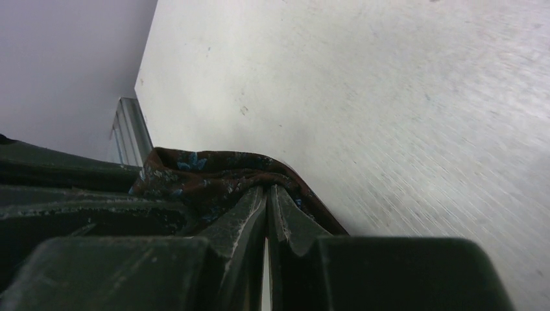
Can you tell how far the spot at x=433, y=39 is from the camera?
[A] 16 centimetres
[B] 10 centimetres

B

For the log: distance between the spot at x=539, y=199 and the spot at x=285, y=118?
[A] 31 centimetres
[B] 52 centimetres
[C] 11 centimetres
[D] 19 centimetres

C

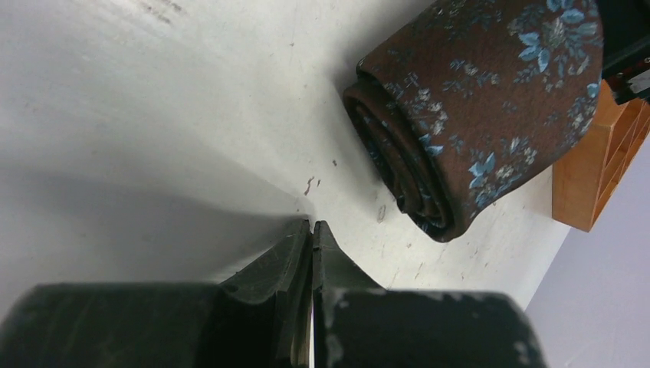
Can you tell how far the spot at x=172, y=67 is from the camera?
[A] 3 centimetres
[B] 5 centimetres
[C] 9 centimetres

C

For the log: distance between the spot at x=353, y=238 and the spot at x=172, y=67?
[A] 8 centimetres
[B] 12 centimetres

B

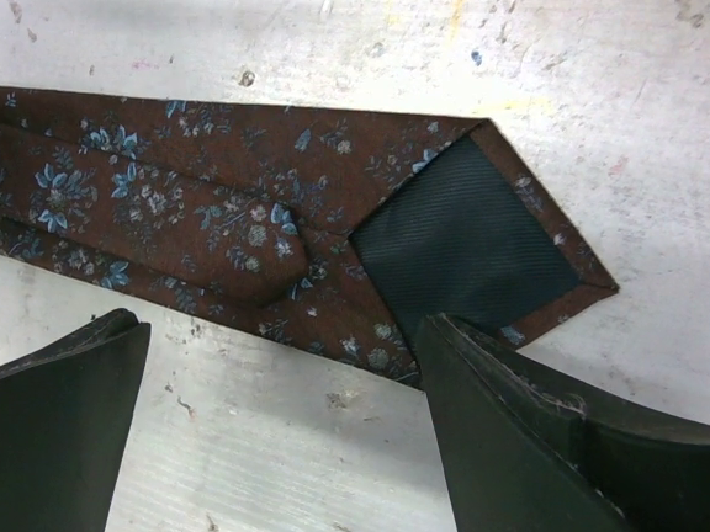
Can you tell how far the spot at x=217, y=455 is from the camera?
[A] 10 centimetres
[B] 5 centimetres
[C] 18 centimetres

C

For the log: distance between the spot at x=26, y=174 and the spot at x=523, y=299?
[A] 8 centimetres
[B] 17 centimetres
[C] 12 centimetres

B

